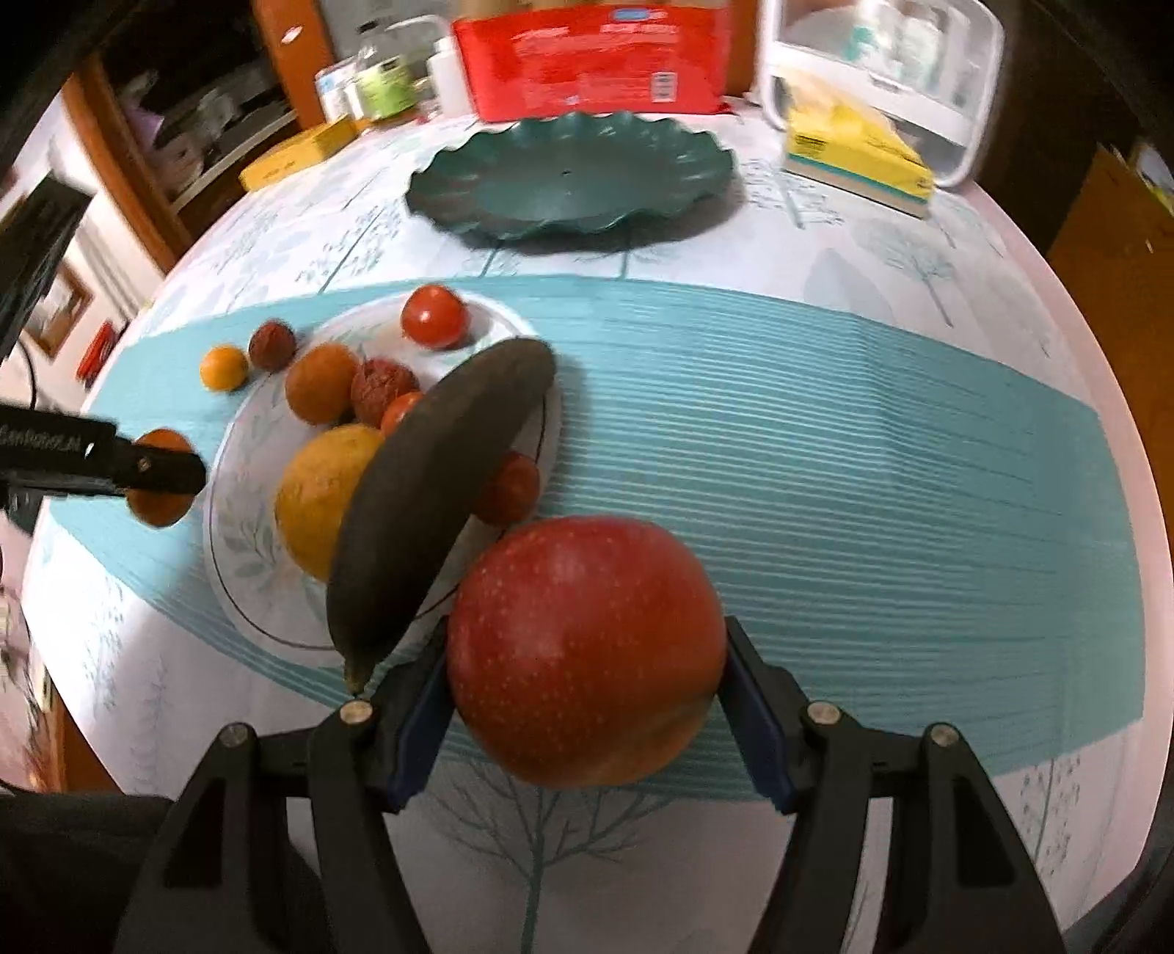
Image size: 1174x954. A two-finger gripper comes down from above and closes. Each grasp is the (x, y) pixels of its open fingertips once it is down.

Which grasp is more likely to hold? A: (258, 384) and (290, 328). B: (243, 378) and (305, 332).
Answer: A

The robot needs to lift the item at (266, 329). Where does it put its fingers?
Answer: [[247, 385], [309, 324]]

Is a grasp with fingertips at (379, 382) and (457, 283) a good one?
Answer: No

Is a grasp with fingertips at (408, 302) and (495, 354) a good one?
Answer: Yes

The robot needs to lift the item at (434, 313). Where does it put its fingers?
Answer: [[390, 356], [489, 308]]

